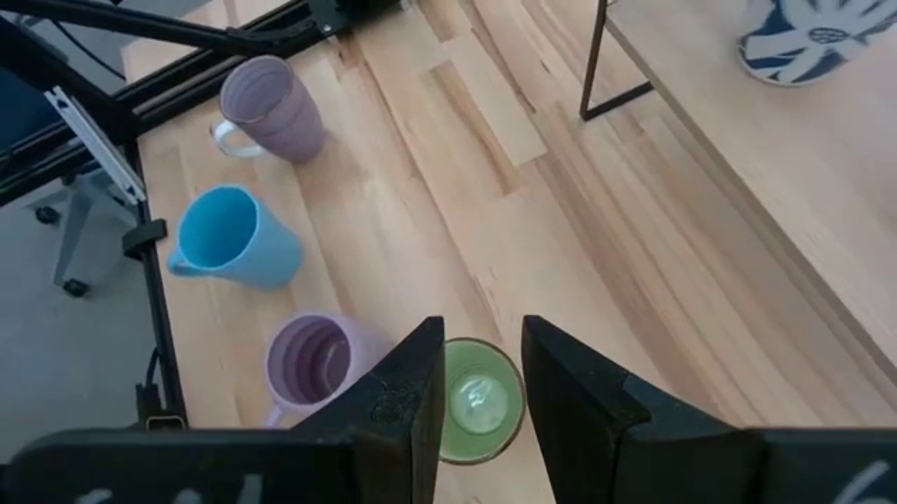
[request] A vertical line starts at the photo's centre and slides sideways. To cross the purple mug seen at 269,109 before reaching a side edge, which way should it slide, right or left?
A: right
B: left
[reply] B
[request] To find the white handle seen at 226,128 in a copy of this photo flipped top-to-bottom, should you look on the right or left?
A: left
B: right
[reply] A
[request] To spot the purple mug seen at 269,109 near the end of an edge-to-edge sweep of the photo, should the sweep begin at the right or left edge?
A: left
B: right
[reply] B
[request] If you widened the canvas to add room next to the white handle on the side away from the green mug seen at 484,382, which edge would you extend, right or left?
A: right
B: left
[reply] B
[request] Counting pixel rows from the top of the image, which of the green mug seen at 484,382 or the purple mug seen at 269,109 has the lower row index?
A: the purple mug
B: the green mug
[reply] A
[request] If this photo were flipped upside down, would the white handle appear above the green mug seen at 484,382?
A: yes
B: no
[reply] B
